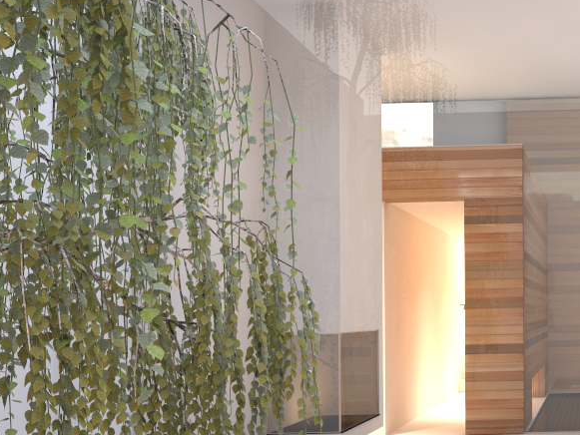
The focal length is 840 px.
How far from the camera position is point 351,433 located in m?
3.96

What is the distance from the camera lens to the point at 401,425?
3.88 m

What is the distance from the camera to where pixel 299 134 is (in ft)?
13.8

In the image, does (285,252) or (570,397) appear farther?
(285,252)

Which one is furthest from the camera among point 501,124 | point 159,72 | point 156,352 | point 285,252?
point 285,252

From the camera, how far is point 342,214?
409cm

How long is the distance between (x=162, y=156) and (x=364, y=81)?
7.78 feet

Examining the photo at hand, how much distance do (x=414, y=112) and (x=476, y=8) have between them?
0.56 m

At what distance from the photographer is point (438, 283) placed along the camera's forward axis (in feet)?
12.8

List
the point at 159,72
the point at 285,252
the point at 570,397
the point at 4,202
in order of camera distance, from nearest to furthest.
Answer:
the point at 4,202 → the point at 159,72 → the point at 570,397 → the point at 285,252

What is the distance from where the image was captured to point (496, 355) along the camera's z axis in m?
3.77

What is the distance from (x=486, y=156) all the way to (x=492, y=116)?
0.19 meters

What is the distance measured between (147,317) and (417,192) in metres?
2.59

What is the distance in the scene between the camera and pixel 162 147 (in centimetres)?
195

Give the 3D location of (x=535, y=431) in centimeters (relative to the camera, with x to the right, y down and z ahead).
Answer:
(107, 97, 367)

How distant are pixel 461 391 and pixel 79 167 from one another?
2435 mm

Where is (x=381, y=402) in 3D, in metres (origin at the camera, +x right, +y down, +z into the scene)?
(0.40, 0.85, 3.93)

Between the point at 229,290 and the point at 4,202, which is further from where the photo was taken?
the point at 229,290

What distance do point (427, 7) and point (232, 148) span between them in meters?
1.11

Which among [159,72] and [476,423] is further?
[476,423]

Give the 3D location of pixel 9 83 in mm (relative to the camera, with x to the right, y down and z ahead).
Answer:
(-370, -178, 1397)

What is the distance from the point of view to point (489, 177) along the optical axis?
387 cm

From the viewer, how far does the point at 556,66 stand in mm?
3822
